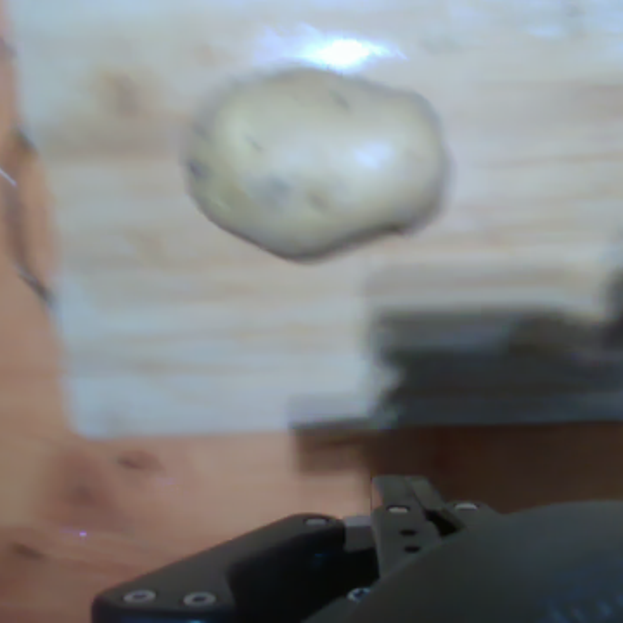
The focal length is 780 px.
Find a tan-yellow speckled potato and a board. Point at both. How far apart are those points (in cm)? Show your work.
Tan-yellow speckled potato: pixel (315, 153), depth: about 34.1 cm
Board: pixel (215, 331), depth: about 42.4 cm
Gap in the image plane: about 9.4 cm
Depth gap = 42.4 - 34.1 = 8.3 cm
Straight-line distance = sqrt(gap in the image plane^2 + depth gap^2) = sqrt(9.4^2 + 8.3^2) = 12.5 cm
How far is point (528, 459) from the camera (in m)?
0.42
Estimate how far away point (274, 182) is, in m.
0.34
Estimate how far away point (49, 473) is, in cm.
46.4
